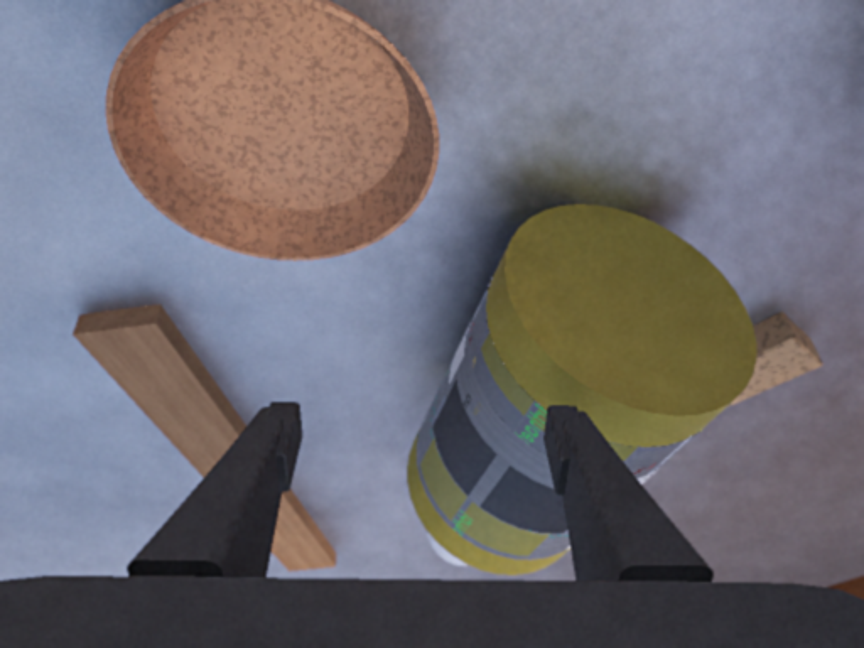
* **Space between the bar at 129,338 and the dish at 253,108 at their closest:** 5.3 cm
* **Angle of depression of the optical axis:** 38°
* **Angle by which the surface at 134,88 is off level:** 65°
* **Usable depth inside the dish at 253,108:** 1.3 cm
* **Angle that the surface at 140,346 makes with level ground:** 0°
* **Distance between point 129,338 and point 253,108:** 9.9 cm
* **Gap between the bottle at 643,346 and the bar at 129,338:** 7.1 cm
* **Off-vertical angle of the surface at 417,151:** 24°
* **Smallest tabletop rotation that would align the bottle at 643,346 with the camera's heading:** 17°
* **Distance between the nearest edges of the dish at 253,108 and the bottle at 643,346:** 2.5 cm
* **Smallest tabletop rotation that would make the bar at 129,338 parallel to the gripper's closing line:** 81°
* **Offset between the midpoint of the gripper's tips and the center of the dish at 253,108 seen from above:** 4.8 cm
